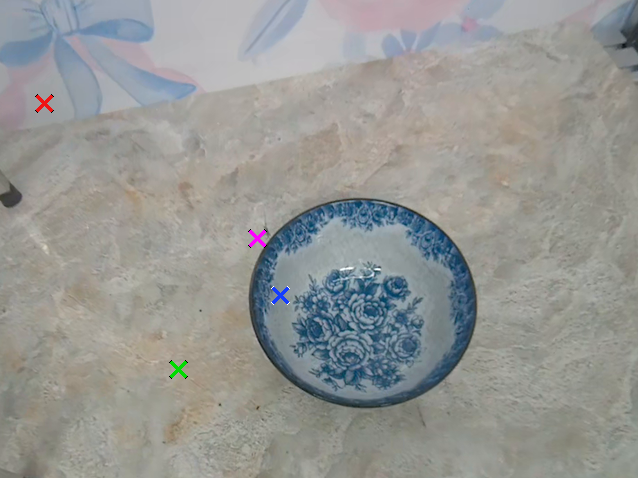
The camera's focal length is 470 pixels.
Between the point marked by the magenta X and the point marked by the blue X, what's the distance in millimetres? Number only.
77
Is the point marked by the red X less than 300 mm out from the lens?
Nope.
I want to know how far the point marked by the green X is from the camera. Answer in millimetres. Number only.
285
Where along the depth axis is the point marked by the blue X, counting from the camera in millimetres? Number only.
276
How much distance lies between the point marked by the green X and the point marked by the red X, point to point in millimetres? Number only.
292
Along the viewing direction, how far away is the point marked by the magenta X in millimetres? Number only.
341
